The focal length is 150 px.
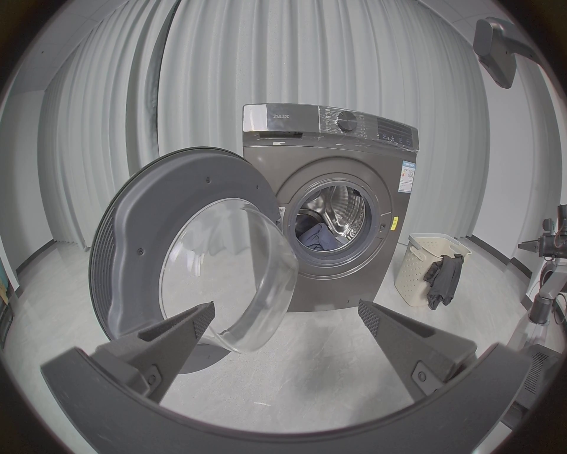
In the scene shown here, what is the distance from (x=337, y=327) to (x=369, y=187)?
0.62 metres

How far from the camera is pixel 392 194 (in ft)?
1.52

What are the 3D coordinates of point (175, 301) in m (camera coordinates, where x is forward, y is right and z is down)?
(0.171, -0.147, 0.103)

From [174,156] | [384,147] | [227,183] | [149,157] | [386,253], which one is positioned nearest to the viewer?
[174,156]

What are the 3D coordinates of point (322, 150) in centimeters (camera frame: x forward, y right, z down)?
(40.9, 11.5, -21.8)

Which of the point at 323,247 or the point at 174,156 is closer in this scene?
the point at 174,156

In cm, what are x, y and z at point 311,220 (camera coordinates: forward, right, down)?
(80.8, 15.1, -3.1)

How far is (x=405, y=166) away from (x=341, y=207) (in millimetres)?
403

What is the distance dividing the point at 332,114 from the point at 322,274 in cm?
56.3

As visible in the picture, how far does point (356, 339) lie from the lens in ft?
1.78

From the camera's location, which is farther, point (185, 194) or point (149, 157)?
point (149, 157)

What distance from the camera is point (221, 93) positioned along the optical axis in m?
0.71

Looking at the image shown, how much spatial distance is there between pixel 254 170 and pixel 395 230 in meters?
0.56

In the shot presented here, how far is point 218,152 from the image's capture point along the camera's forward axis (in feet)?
0.72

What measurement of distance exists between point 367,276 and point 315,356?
0.40 metres

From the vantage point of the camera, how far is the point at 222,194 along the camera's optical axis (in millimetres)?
238

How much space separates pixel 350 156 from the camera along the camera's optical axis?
41.6 centimetres

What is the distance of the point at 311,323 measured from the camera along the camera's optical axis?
2.096 feet

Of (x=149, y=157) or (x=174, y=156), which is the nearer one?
(x=174, y=156)

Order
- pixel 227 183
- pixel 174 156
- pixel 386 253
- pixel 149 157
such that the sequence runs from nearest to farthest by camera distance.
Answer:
pixel 174 156, pixel 227 183, pixel 386 253, pixel 149 157

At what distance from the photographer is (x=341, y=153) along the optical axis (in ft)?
1.35

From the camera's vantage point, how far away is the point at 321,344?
1.769ft

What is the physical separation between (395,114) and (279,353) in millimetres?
1594
